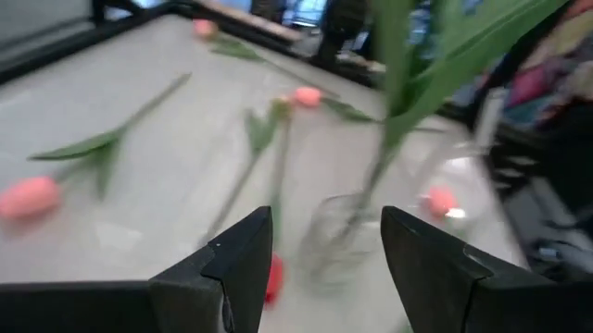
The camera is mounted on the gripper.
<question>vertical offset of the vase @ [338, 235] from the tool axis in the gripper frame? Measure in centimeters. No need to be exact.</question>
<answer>down 8</answer>
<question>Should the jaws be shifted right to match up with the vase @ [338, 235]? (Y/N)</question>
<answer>Y</answer>
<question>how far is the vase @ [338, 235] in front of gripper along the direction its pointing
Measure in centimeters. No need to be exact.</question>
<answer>11</answer>
